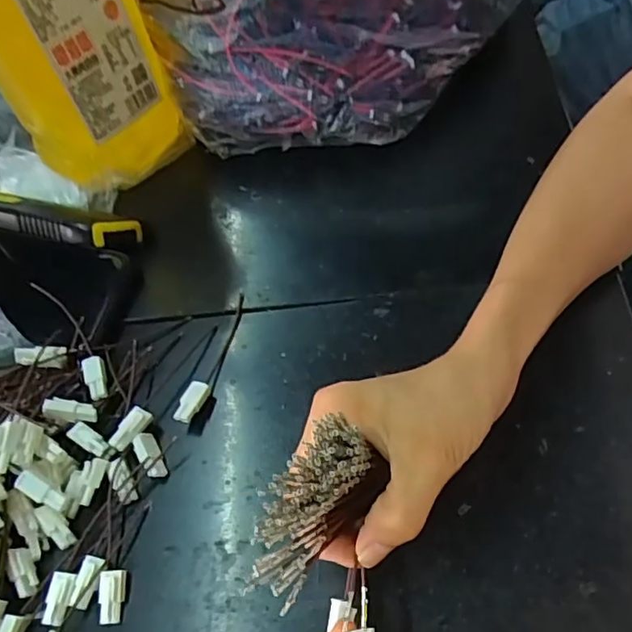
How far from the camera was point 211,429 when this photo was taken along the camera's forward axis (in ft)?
1.06

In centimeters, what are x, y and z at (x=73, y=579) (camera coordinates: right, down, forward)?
(-11.8, 13.1, 27.3)

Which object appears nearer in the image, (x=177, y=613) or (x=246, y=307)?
(x=177, y=613)

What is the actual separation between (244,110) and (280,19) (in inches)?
2.24

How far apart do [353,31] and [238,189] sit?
0.13m

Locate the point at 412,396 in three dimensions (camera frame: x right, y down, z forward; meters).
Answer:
(0.042, 0.036, 0.235)

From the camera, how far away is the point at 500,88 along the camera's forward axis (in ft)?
1.48

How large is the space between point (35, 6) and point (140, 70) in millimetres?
70

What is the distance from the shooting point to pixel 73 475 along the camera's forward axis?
12.03 inches

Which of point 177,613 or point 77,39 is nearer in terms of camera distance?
point 177,613

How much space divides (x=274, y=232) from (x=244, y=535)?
0.21 metres

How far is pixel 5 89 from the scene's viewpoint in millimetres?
413

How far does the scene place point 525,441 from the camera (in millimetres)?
285

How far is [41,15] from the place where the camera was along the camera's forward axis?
1.207ft

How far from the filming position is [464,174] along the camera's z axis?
414mm

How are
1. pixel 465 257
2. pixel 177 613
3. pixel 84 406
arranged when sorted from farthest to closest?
pixel 465 257, pixel 84 406, pixel 177 613

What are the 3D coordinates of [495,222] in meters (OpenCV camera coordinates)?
(0.120, -0.058, 0.376)

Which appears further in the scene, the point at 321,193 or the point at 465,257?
the point at 321,193

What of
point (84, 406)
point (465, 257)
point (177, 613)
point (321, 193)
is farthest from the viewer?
point (321, 193)

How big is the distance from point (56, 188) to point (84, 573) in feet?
0.89

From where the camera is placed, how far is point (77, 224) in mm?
391

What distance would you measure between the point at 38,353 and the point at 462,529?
25.6 cm

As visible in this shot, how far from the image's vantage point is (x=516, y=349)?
0.27m
